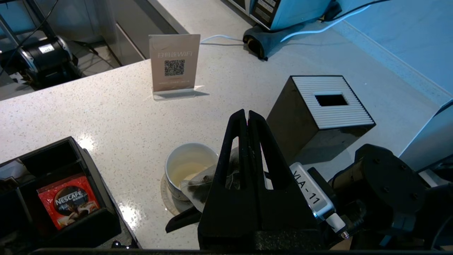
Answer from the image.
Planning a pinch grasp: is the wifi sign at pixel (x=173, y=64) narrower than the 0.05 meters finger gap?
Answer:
No
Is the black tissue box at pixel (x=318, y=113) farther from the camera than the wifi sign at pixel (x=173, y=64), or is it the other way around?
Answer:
It would be the wifi sign.
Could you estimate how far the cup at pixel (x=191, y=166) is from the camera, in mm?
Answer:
419 millimeters or so.
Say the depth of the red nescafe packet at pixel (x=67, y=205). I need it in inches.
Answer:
Somewhere near 13.1 inches.
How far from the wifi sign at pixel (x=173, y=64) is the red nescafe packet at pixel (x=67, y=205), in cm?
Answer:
I get 32.5 centimeters.
